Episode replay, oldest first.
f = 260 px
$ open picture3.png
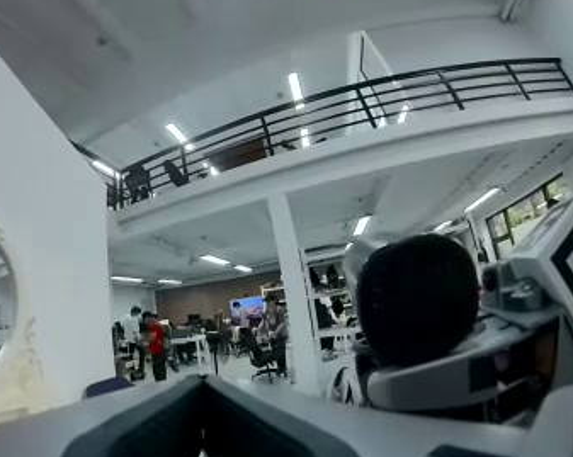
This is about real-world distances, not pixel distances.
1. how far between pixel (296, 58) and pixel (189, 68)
1.95 meters
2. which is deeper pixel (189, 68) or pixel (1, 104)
pixel (189, 68)
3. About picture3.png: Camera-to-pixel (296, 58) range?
4.47 meters
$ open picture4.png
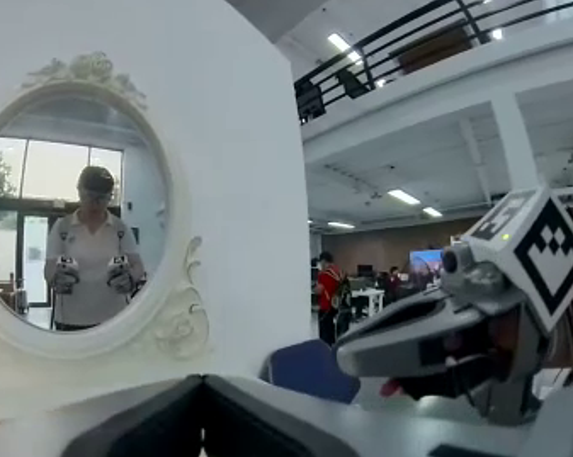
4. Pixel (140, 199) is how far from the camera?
0.53 meters
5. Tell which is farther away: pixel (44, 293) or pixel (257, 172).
pixel (257, 172)
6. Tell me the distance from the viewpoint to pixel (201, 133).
0.67 meters
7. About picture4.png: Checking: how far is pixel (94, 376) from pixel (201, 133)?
0.67 meters
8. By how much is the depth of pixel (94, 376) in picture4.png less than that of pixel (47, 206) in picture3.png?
0.47 meters
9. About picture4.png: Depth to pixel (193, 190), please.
0.62 meters
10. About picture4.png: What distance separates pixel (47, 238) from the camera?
0.37 meters
